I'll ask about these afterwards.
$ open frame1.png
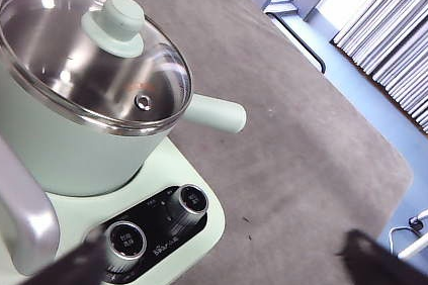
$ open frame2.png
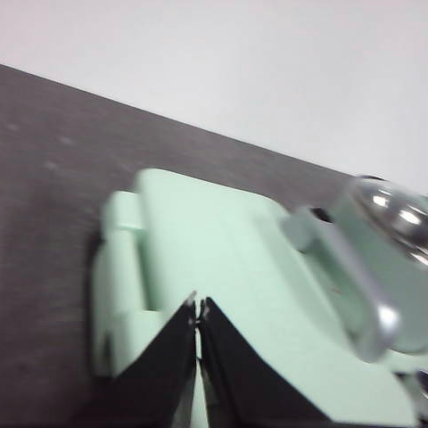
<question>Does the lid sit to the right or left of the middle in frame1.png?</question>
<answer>left</answer>
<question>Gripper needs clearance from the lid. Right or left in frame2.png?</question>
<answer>left</answer>
